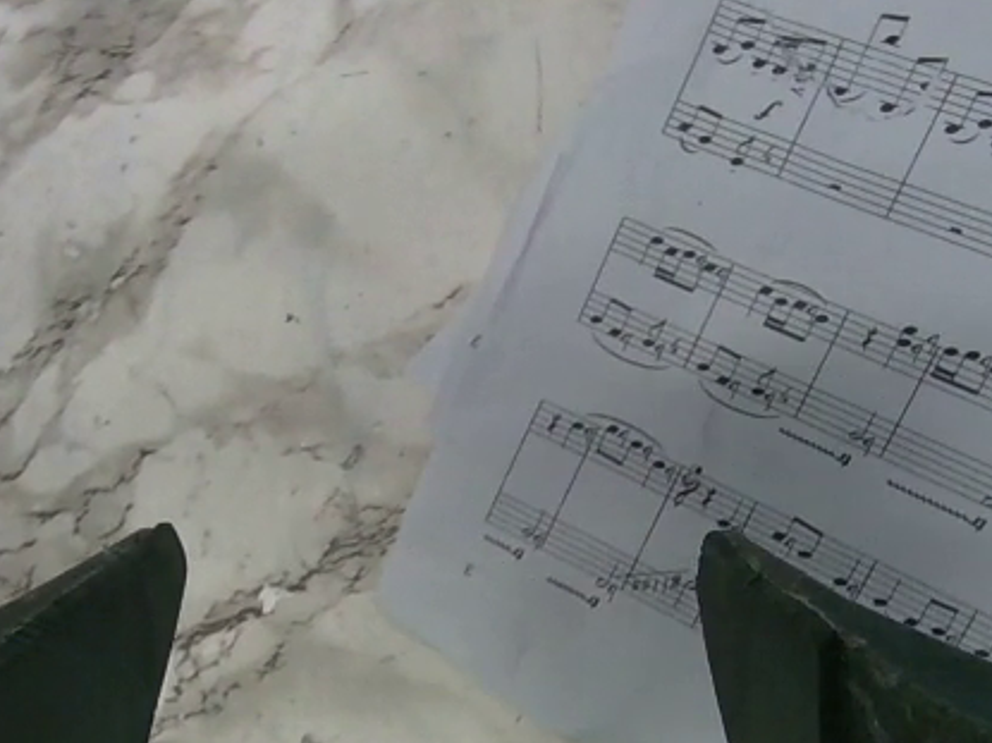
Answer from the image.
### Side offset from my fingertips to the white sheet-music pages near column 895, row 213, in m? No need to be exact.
Right by 0.08m.

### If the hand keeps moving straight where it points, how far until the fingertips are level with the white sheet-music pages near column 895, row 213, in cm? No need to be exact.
About 6cm.

